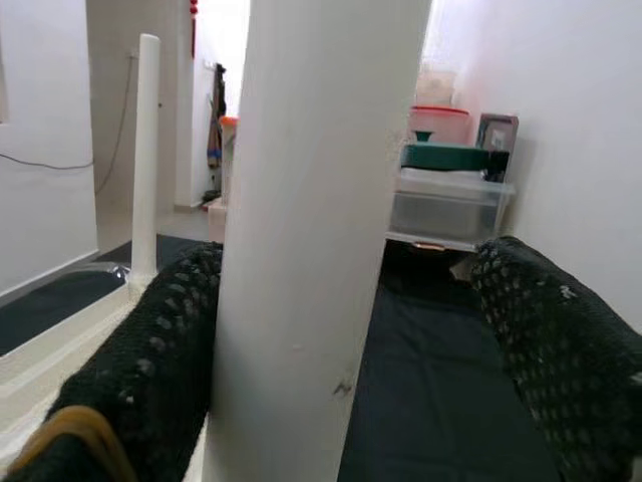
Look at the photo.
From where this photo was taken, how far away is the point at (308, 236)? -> about 0.067 m
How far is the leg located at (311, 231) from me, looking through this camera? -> about 0.067 m
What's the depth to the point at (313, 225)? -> about 0.067 m
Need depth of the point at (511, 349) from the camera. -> about 0.082 m
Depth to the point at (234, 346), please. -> about 0.073 m
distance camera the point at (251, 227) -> about 0.069 m
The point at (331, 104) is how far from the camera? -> about 0.062 m
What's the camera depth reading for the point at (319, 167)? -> about 0.065 m
